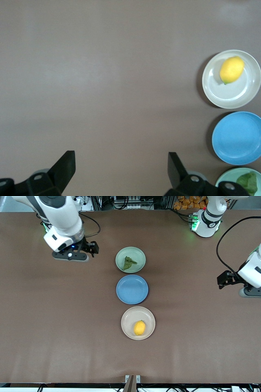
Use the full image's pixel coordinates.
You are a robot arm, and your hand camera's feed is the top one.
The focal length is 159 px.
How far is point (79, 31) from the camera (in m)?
0.548
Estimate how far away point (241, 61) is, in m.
0.489
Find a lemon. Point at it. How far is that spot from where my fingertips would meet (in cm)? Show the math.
Where the fingertips would meet: at (121, 159), depth: about 16.4 cm
Lemon: at (231, 69), depth: about 48.9 cm
Forward = object depth - fingertip depth = 48.9 - 16.4 = 32.5 cm
Right of the fingertips: about 32.2 cm
Down from the fingertips: about -15.6 cm
Straight-line distance = sqrt(forward^2 + right^2 + down^2) = sqrt(32.5^2 + 32.2^2 + (-15.6)^2) = 48.3 cm
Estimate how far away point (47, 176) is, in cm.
10.5
